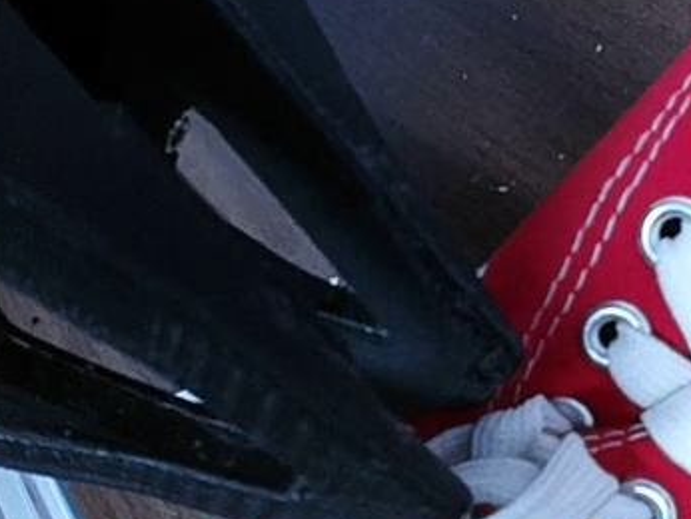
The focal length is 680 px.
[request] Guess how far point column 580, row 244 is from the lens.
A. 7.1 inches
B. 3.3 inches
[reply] B.
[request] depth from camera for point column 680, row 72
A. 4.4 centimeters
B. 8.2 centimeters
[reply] B.
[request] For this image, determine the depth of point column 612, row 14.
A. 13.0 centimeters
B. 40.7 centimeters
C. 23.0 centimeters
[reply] A.
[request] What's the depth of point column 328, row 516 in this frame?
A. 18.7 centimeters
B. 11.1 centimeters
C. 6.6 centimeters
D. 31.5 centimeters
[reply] C.
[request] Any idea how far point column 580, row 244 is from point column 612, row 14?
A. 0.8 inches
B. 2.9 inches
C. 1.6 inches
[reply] B.
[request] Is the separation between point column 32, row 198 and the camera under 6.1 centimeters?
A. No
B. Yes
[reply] B.
